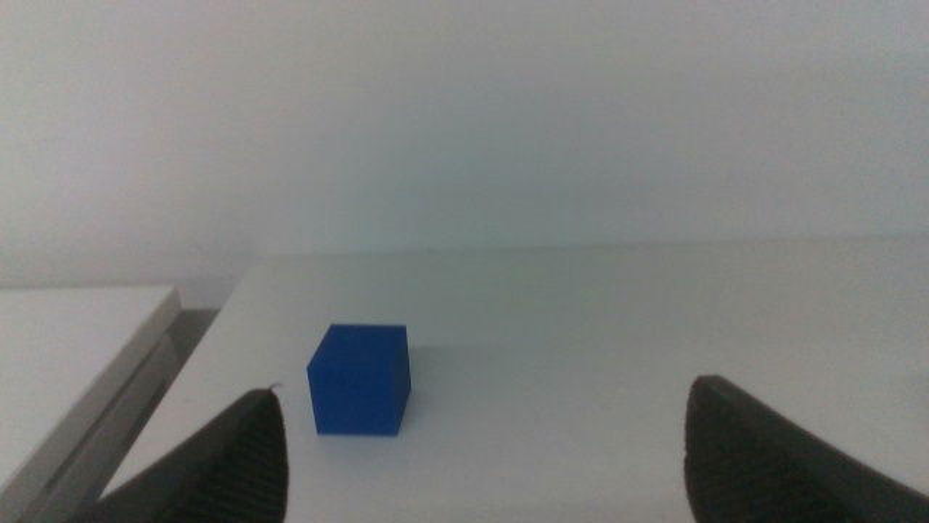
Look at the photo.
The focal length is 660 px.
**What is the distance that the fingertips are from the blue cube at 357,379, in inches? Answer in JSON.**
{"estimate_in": 11.0}

